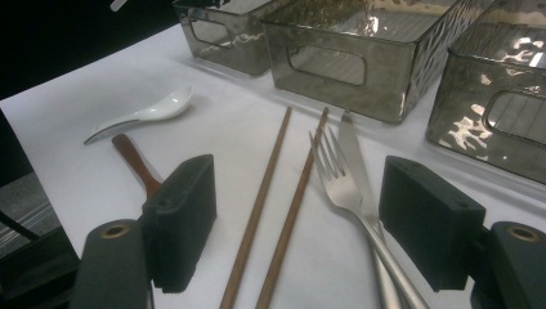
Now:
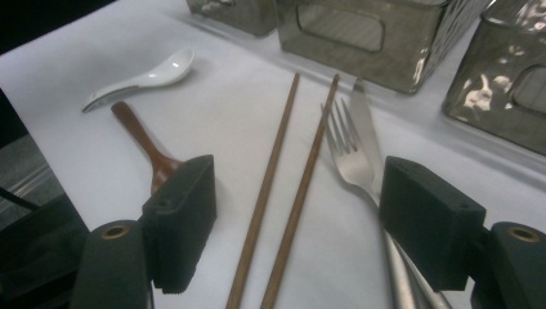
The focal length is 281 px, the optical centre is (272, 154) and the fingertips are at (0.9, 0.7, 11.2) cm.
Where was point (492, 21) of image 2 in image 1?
[460, 54]
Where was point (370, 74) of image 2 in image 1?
[357, 106]
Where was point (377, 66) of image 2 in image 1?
[364, 99]
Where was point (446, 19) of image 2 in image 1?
[421, 55]
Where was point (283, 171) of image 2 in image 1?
[274, 196]
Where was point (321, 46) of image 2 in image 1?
[311, 83]
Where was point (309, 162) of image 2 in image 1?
[299, 187]
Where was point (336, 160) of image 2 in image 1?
[325, 184]
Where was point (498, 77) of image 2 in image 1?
[473, 105]
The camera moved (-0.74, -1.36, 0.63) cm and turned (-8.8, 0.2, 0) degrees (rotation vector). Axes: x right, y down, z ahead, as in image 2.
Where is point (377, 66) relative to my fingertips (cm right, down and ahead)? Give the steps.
Match in image 1: (364, 99)
Lens distortion: small, but the shift is too small to rely on once the turn is undone
Depth by eye: about 23.3 cm
Right of the camera = (x - centre x) * depth / focal length = (377 - 272) * 23.3 / 281 = 8.7 cm
Down from the camera = (y - centre y) * depth / focal length = (66 - 154) * 23.3 / 281 = -7.3 cm
Offset = (right, down, depth) - fingertips = (8.7, -7.3, 23.3) - (0.9, 0.7, 11.2) = (7.8, -8.0, 12.1) cm
Is that point where the fingertips would close? no
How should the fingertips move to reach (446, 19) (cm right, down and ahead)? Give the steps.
Match in image 1: (421, 55)
Lens distortion: small
Without the rotation = (421, 55) rotated by (8.8, -0.2, 0) degrees = (430, 4)
Shift in x = 430 - 446 = -16 px
Pixels from centre = 430 - 272 = 158 px
Depth = (focal length * move right - pixels from centre * move ahead) / shift = (281 * (-0.74) - 158 * 0.63) / (-16) = (-207.94 - 99.54) / (-16) = -307.48 / (-16) = 19.2 cm
Right of the camera = (x - centre x) * depth / focal length = (446 - 272) * 19.2 / 281 = 11.9 cm
Down from the camera = (y - centre y) * depth / focal length = (19 - 154) * 19.2 / 281 = -9.2 cm
Offset = (right, down, depth) - fingertips = (11.9, -9.2, 19.2) - (0.9, 0.7, 11.2) = (11.0, -9.9, 8.0) cm
Is that point where the fingertips would close? no
